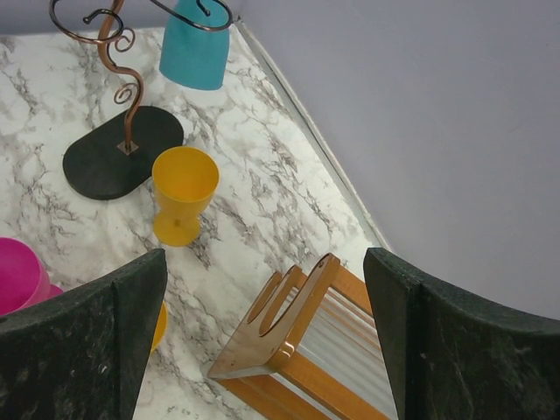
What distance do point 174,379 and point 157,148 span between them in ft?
1.236

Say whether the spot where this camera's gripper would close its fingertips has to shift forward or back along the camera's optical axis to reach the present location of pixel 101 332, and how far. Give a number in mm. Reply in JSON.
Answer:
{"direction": "back", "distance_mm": 58}

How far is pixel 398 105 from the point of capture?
1.985 ft

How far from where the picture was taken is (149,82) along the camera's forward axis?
27.02 inches

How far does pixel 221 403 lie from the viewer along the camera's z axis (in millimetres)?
484

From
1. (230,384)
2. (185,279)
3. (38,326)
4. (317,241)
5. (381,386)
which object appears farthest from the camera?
(317,241)

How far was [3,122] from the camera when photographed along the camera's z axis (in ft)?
1.812

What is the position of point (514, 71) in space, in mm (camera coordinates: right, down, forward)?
(305, -184, 447)

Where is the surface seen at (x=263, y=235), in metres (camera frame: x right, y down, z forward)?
(-0.032, 0.044, 0.625)

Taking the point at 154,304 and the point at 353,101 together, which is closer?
the point at 154,304

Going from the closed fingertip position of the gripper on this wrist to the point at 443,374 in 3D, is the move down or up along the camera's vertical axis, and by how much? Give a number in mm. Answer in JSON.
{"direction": "down", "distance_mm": 21}

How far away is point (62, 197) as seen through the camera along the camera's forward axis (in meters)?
0.533

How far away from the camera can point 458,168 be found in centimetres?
55.2

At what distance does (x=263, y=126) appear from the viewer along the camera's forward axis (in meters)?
0.740

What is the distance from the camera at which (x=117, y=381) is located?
101 mm

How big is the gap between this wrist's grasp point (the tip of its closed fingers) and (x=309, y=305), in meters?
0.130

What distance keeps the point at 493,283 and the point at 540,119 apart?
26.8 centimetres

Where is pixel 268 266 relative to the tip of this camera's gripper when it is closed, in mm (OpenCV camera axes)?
(-17, 77, 452)

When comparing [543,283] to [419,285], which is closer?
[419,285]

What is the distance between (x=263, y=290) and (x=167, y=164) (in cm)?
24.9

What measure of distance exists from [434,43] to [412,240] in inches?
13.73

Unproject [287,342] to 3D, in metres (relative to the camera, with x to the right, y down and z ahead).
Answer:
(0.004, 0.095, 0.249)

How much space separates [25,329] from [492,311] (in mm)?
100

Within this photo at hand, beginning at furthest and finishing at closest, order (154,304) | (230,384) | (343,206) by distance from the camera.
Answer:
(343,206), (230,384), (154,304)

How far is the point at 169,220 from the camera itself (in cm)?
57.0

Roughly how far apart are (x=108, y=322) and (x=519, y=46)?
21.43 inches
